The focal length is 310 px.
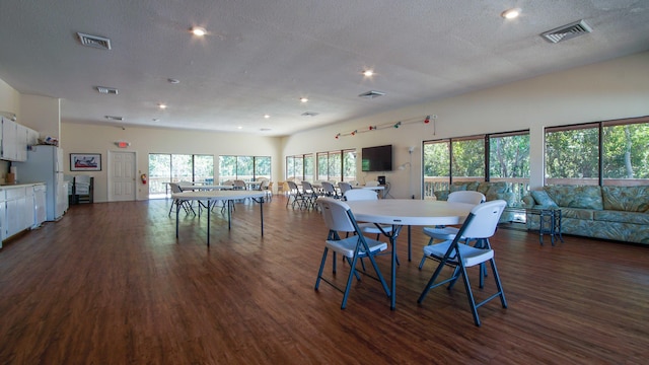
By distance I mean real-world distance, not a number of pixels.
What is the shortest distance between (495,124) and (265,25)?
17.1 feet

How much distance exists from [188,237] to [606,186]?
22.6 ft

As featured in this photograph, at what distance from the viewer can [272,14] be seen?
3426 millimetres

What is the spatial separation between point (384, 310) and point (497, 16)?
345 cm

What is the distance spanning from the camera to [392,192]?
8.94m

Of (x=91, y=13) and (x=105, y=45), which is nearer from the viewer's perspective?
(x=91, y=13)

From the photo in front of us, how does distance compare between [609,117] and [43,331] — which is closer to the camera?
[43,331]

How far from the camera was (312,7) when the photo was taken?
3.27 meters

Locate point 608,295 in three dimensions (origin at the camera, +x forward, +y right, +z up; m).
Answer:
(2.56, 2.39, -0.95)

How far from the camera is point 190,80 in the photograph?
5816 millimetres

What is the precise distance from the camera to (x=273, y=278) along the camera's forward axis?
2.96m

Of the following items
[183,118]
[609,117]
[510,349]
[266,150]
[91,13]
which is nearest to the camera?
[510,349]

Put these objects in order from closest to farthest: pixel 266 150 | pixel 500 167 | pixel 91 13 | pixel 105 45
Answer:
pixel 91 13 < pixel 105 45 < pixel 500 167 < pixel 266 150

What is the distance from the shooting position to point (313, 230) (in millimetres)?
5352

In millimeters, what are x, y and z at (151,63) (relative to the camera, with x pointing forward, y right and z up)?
(4887, -2768, 1908)

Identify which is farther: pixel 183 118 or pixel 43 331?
pixel 183 118

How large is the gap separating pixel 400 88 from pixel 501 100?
6.91 ft

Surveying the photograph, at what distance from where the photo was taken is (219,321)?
6.92 feet

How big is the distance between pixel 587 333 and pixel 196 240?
4.50 meters

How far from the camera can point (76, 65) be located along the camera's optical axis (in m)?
4.98

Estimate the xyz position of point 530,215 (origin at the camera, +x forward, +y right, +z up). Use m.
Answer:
(5.38, 3.64, -0.58)

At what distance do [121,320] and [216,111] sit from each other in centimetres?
740

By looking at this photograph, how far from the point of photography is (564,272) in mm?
3162
